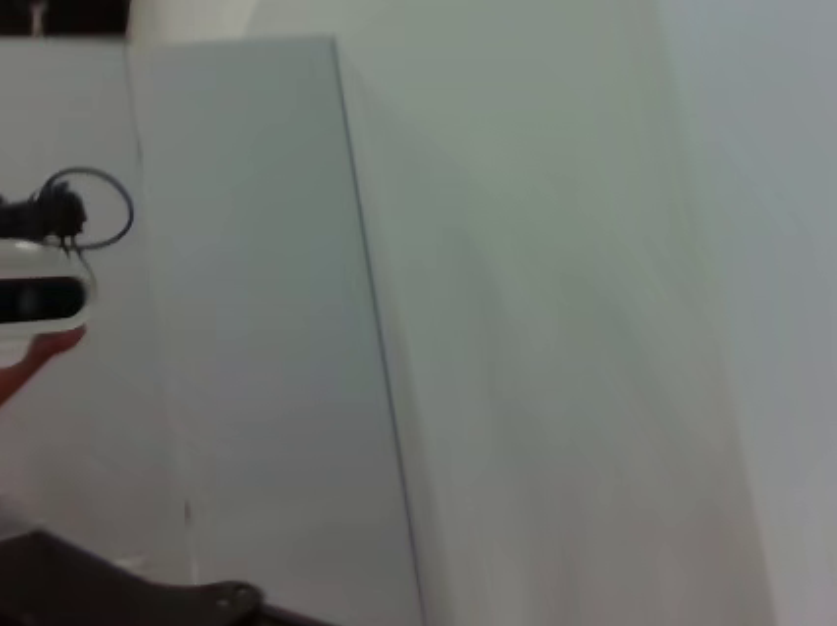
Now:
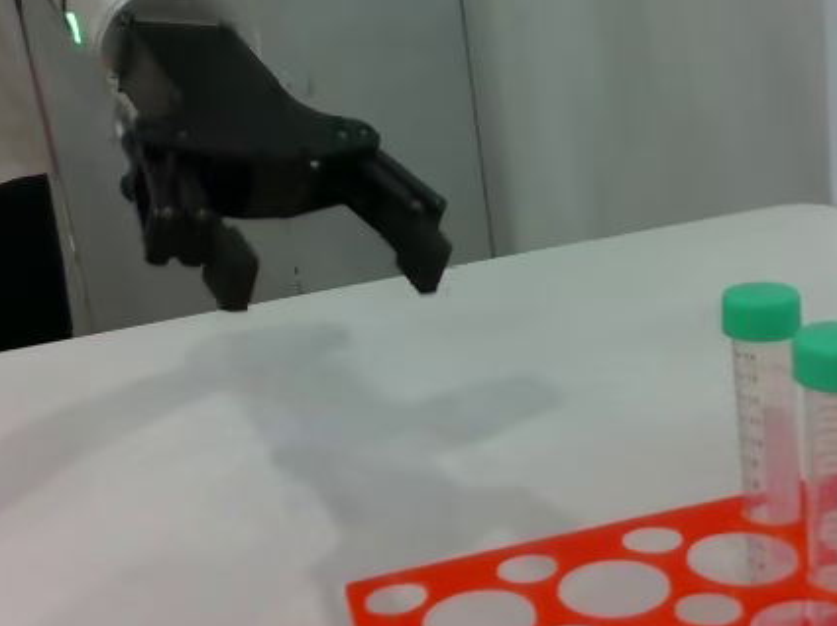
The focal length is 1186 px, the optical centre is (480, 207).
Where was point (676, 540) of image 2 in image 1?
out of view
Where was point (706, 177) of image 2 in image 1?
out of view
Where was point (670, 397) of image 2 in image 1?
out of view
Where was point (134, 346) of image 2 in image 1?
out of view
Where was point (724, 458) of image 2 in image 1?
out of view
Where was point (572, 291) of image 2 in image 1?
out of view
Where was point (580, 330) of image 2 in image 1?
out of view
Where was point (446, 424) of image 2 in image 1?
out of view
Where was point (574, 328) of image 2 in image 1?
out of view
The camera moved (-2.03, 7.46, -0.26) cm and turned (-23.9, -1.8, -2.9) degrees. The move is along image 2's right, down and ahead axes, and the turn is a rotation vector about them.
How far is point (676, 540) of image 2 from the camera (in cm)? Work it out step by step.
Same point in image 1: out of view, so can't triangulate
Estimated depth ≈ 32.0 cm
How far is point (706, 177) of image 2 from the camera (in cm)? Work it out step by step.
Same point in image 1: out of view, so can't triangulate
Estimated depth ≈ 110.1 cm
